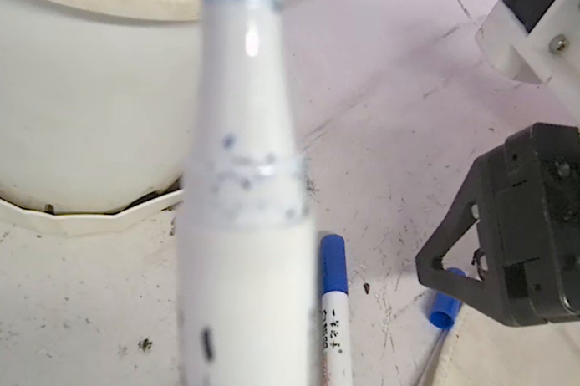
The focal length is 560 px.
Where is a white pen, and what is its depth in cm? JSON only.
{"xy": [246, 231], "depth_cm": 4.9}
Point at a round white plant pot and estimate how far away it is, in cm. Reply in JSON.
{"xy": [56, 39], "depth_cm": 17.4}
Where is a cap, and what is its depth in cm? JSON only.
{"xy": [440, 315], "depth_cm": 31.7}
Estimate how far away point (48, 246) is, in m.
0.26
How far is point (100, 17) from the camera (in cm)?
16.6
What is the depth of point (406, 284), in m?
0.32
